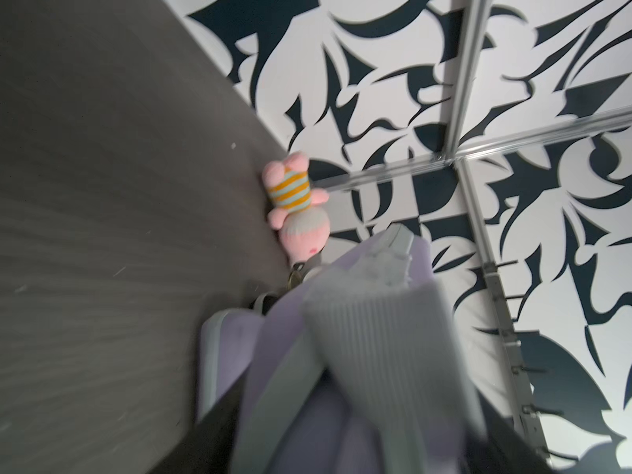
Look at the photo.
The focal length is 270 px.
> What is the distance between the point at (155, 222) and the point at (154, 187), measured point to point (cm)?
About 3.5 cm apart.
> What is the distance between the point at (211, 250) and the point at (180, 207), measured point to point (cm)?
About 6.2 cm apart.
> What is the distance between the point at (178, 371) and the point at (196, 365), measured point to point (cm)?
About 2.4 cm apart.
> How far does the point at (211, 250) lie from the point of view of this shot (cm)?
34.9 cm from the camera.
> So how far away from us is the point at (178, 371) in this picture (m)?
The point at (178, 371) sits about 0.280 m away.
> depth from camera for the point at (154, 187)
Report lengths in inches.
It's roughly 11.3 in from the lens.
